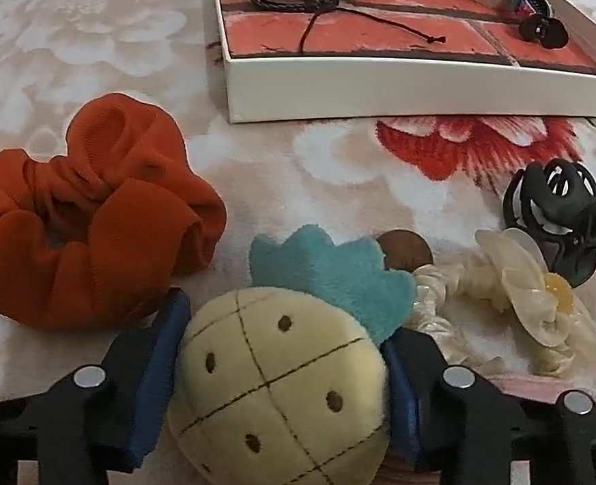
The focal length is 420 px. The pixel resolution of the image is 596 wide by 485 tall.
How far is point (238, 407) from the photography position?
0.087m

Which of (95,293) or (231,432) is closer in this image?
(231,432)

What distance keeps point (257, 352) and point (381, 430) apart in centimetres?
3.2

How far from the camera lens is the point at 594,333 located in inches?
4.33

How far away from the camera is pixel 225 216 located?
145 millimetres

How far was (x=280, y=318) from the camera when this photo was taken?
0.092 meters

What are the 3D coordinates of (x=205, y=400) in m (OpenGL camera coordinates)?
(-0.021, -0.037, -0.091)

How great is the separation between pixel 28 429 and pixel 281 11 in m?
0.280

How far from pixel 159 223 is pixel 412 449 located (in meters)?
0.090

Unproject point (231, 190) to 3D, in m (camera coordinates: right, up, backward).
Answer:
(-0.027, 0.021, -0.169)

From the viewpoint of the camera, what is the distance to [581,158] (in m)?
0.205

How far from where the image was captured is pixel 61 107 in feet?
0.620

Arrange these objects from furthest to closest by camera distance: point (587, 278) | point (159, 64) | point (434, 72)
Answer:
point (159, 64) > point (434, 72) > point (587, 278)

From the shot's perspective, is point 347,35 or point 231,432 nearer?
point 231,432

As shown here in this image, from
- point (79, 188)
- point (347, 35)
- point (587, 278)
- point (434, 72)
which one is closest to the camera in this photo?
point (79, 188)

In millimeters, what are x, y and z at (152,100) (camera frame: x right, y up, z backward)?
(-74, 72, -199)

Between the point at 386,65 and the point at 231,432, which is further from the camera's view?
the point at 386,65

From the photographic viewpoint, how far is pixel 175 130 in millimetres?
141

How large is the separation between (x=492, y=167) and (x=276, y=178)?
10.6cm

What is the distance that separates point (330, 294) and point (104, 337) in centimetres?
7.7

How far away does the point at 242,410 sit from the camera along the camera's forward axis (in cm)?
8.7

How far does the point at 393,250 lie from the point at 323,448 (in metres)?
0.085

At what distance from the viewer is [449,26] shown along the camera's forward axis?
0.276 metres
